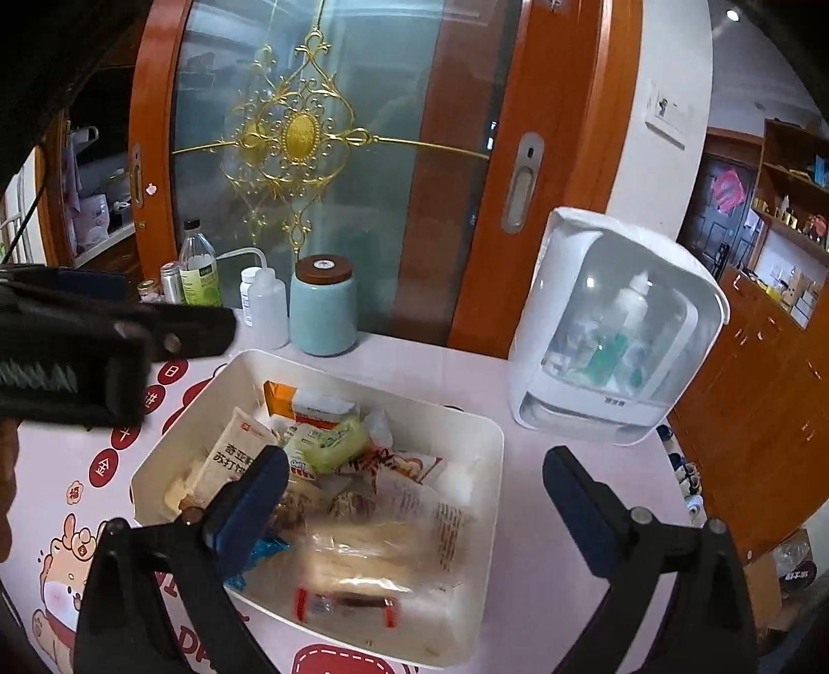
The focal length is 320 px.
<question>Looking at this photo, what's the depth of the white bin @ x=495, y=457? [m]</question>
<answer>Its depth is about 0.299 m.</answer>
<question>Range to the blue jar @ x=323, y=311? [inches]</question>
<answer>17.3 in.</answer>
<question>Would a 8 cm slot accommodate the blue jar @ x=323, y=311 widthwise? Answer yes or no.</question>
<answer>No</answer>
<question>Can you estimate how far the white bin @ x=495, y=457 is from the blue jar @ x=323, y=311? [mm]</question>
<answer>Looks like 304 mm.</answer>
